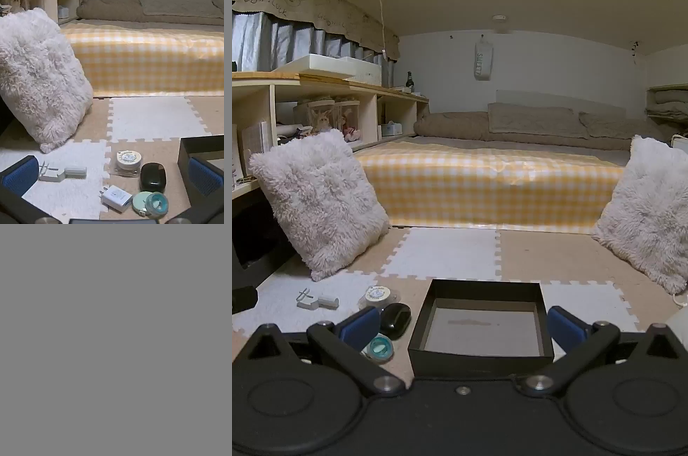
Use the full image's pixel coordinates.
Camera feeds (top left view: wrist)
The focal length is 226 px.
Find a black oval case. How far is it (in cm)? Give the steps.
Location: (152, 177)
Edges: (139, 176), (166, 178)
Size in pixels = √((166 - 139)² + (178 - 176)²) = 27 px
Physical size ≈ 5.3 cm
Distance = focal length · physical size / size in pixels = 226 · 5.3 / 27 = 44.4 cm
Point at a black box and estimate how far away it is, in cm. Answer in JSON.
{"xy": [220, 147], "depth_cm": 47.7}
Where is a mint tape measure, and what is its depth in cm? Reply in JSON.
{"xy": [142, 204], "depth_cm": 37.8}
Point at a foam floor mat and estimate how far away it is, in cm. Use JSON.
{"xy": [153, 114], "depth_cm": 72.7}
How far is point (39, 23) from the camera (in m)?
0.588
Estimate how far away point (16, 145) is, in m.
0.576
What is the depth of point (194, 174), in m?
0.131
